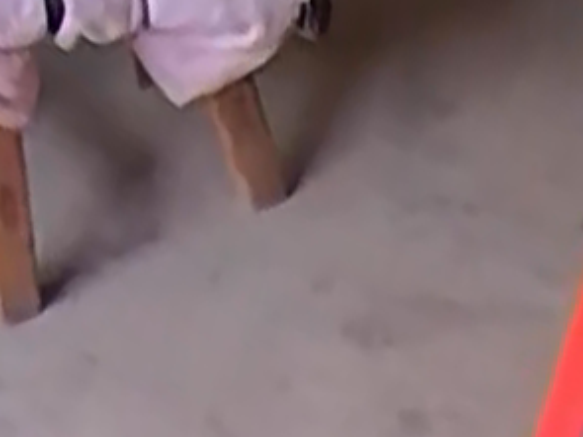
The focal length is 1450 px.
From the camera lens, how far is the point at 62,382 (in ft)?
4.63

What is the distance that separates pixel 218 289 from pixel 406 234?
0.22 m

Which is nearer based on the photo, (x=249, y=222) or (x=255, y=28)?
(x=255, y=28)

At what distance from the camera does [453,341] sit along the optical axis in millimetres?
1399

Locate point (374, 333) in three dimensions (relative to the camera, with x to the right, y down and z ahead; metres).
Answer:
(0.078, 0.108, 1.363)

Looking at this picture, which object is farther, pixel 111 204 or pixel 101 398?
pixel 111 204

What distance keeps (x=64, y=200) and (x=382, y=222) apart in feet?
1.12

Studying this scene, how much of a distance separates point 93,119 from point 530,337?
0.53m

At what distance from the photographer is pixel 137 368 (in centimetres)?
140.5

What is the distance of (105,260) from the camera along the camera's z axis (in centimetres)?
154.2

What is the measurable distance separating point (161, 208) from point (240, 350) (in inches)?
7.78

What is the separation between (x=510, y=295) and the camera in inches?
54.46

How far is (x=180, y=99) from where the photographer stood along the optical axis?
1440 mm

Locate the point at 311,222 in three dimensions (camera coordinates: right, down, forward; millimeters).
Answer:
(20, 4, 1446)

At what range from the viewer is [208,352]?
1399 mm

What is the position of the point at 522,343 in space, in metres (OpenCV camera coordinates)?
(0.215, 0.116, 1.340)

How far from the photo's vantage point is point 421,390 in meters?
1.35

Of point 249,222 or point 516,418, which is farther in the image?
point 249,222

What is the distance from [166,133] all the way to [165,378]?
279mm

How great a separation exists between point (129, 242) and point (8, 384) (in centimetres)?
19.3

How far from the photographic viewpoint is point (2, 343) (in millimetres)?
1466
